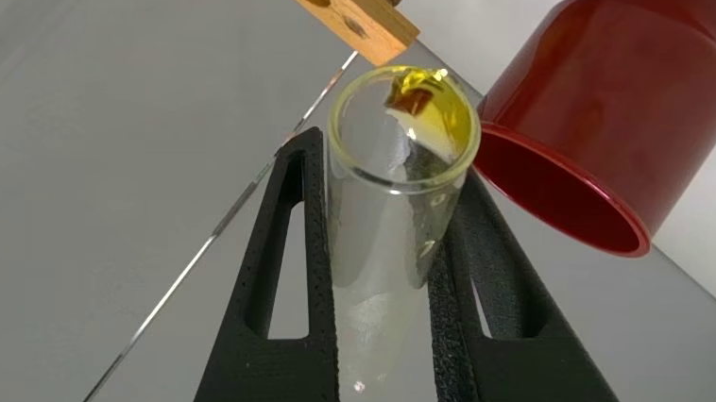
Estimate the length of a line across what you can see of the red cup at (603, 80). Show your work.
Physical size ≈ 7.3 cm
Edge pixels: (533, 36), (711, 148)
Size in the image = √((711 - 533)² + (148 - 36)²) = 210 px
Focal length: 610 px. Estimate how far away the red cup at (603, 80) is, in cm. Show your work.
Depth = focal length × physical size / size in the image = 610 × 7.3 / 210 = 21.2 cm
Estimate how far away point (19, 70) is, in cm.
40.0
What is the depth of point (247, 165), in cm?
42.8
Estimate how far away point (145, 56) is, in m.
0.413
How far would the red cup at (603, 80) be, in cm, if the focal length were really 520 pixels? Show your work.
Depth = focal length × physical size / size in the image = 520 × 7.3 / 210 = 18.1 cm
